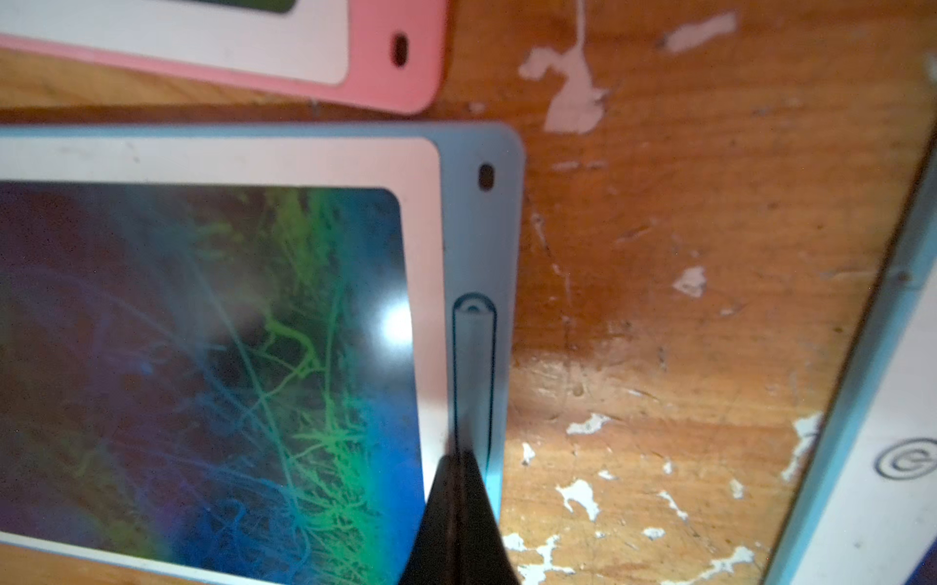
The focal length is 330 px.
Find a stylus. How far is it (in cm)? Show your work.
Pixel: (474, 374)
Opposite edges: (454, 386), (493, 386)
Size in the image = 493 - 454 = 39 px
Physical size ≈ 1.0 cm
Distance = focal length × physical size / size in the image = 330 × 1.0 / 39 = 8.5 cm
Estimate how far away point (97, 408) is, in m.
0.107
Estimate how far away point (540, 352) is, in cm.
8.5
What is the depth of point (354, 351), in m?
0.085
